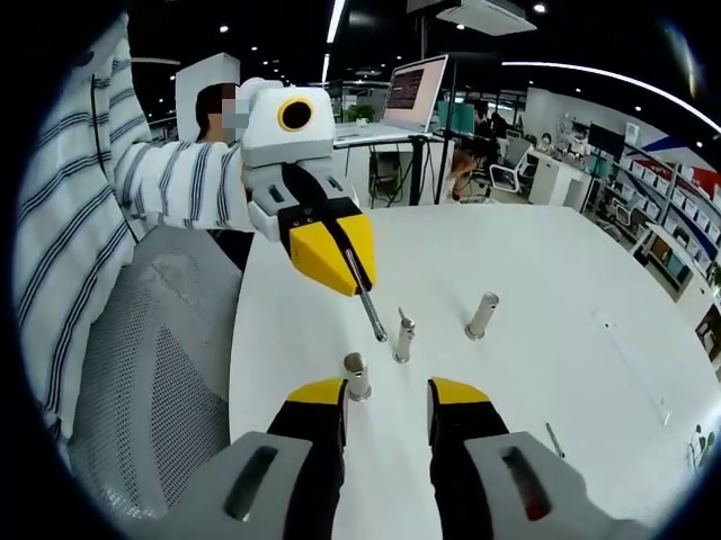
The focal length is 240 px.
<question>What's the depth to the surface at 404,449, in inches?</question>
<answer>7.0 in</answer>
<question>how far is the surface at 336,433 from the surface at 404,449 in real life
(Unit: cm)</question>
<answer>16.0 cm</answer>
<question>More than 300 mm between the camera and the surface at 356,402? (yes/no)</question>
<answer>No</answer>
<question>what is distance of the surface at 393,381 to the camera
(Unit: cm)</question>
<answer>23.6 cm</answer>
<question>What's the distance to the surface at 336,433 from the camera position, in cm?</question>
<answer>6.8 cm</answer>
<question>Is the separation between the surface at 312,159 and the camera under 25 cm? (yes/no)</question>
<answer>Yes</answer>
